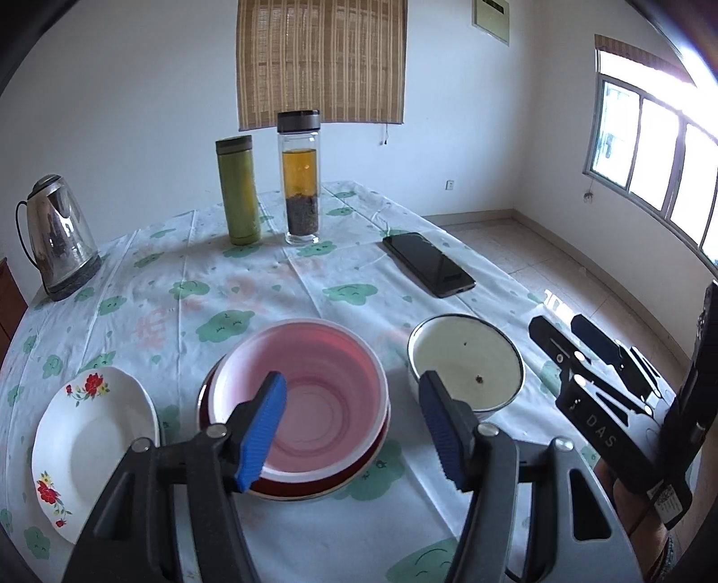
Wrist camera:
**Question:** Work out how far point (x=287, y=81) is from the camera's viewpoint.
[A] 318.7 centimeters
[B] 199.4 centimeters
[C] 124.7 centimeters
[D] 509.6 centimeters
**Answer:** [C] 124.7 centimeters

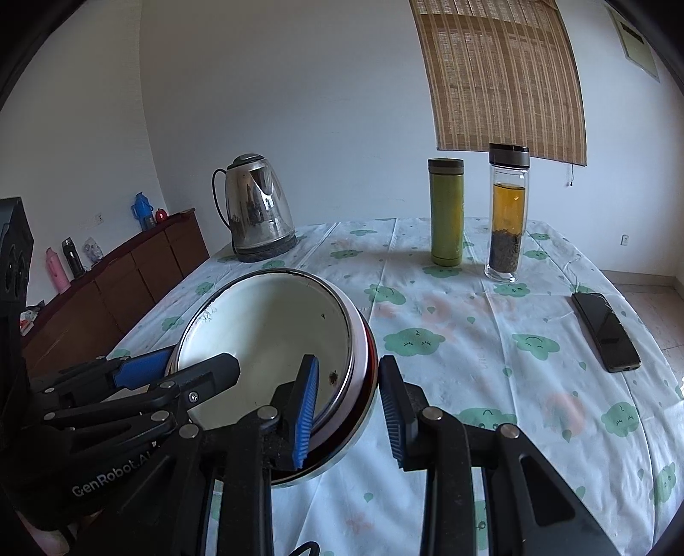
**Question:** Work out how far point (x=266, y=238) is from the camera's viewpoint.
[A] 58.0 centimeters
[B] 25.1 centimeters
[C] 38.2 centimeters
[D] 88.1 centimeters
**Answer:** [A] 58.0 centimeters

